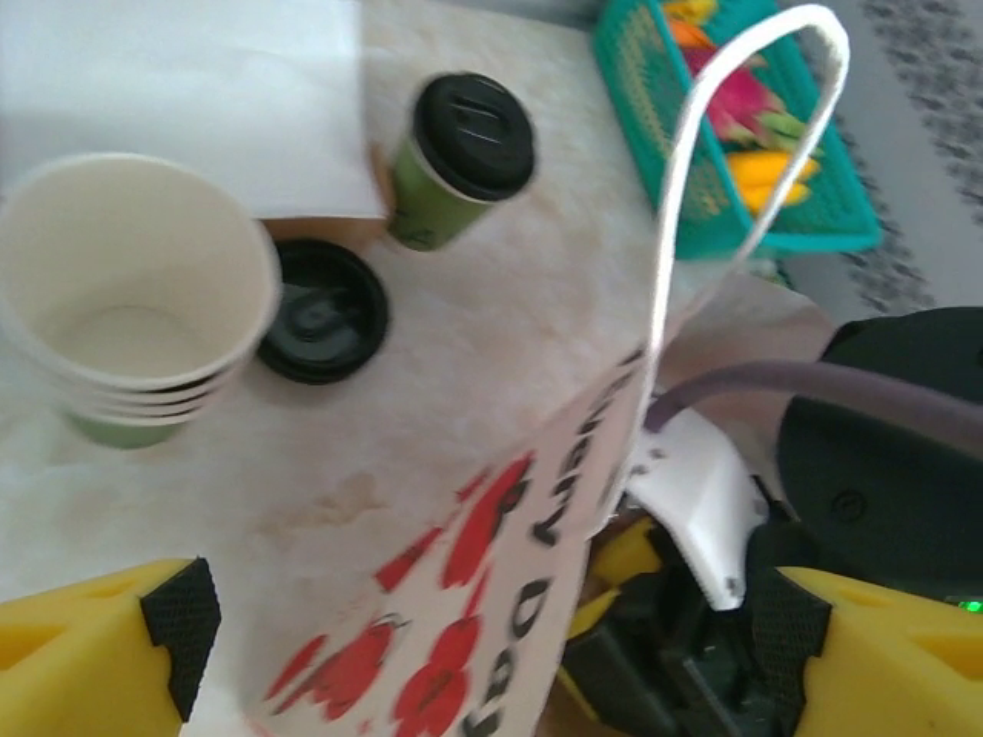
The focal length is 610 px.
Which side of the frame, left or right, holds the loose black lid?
left

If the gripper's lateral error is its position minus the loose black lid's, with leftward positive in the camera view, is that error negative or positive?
negative

